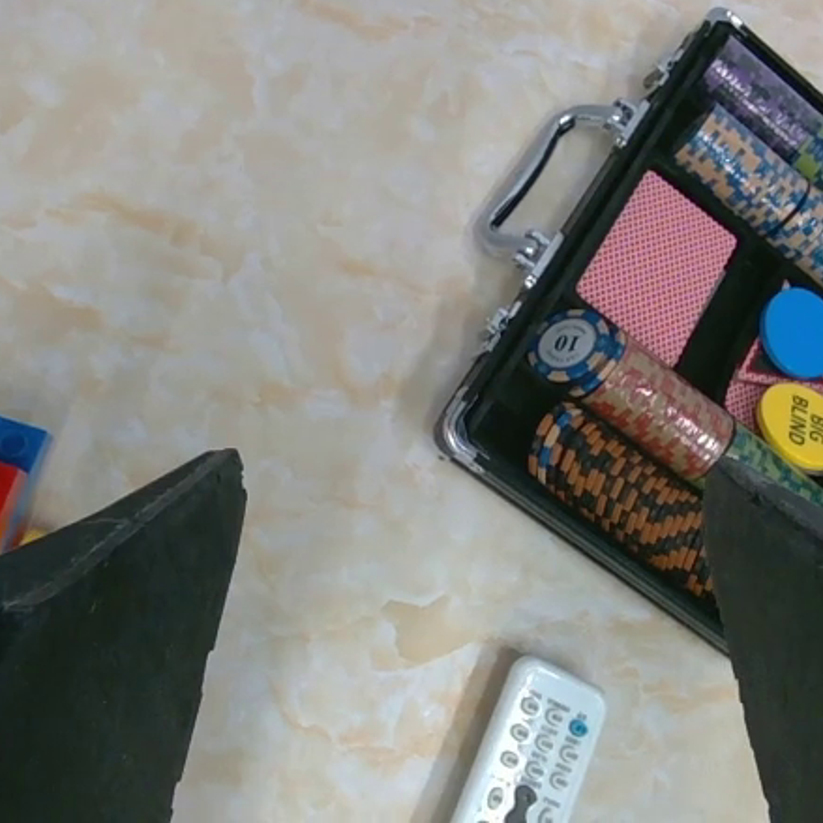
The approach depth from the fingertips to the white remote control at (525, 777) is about 0.8cm.
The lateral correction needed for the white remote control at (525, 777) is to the right.
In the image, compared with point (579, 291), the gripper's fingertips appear lower.
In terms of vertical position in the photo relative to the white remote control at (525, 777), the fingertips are further up.
